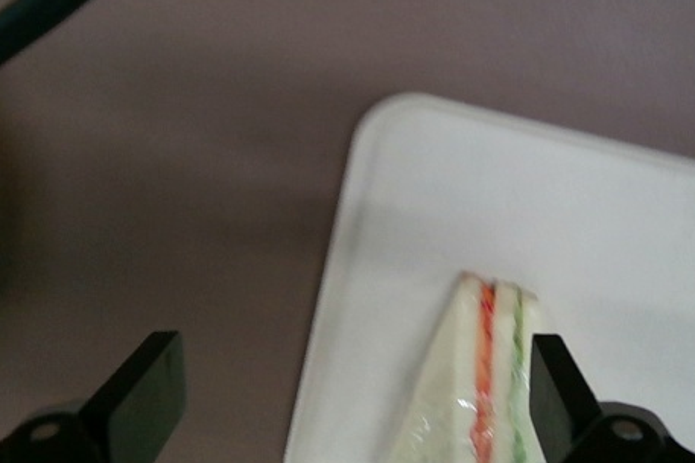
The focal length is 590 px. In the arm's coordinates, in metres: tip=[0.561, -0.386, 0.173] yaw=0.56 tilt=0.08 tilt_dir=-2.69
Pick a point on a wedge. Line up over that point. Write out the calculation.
Wedge: at (475, 410)
Going straight down, the gripper lands at: (405, 198)
Error right in the image ≈ 0.039 m
Error up in the image ≈ -0.117 m
Image right, in the arm's axes = (cos(yaw), sin(yaw)) = (cos(0.56), sin(0.56)) = (0.847, 0.531)
Image up, in the arm's axes = (-sin(yaw), cos(yaw)) = (-0.531, 0.847)
Move = error right * image right + error up * image up = 0.039 * (0.847, 0.531) + (-0.117) * (-0.531, 0.847) = (0.095, -0.078) m
Target = tip + move = (0.561, -0.386) + (0.095, -0.078) = (0.656, -0.464) m
Distance to move = sqrt(0.095^2 + (-0.078)^2) = 0.123 m
Lined up already (within 0.02 m)? 0.123 >= 0.02, so no
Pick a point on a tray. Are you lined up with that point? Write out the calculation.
Tray: at (645, 235)
Going straight down, the gripper lands at: (405, 198)
Error right in the image ≈ 0.132 m
Error up in the image ≈ -0.020 m
Image right, in the arm's axes = (cos(yaw), sin(yaw)) = (cos(0.56), sin(0.56)) = (0.847, 0.531)
Image up, in the arm's axes = (-sin(yaw), cos(yaw)) = (-0.531, 0.847)
Move = error right * image right + error up * image up = 0.132 * (0.847, 0.531) + (-0.020) * (-0.531, 0.847) = (0.122, 0.053) m
Target = tip + move = (0.561, -0.386) + (0.122, 0.053) = (0.683, -0.333) m
Distance to move = sqrt(0.122^2 + 0.053^2) = 0.133 m
Lined up (within 0.02 m)? 0.133 >= 0.02, so no
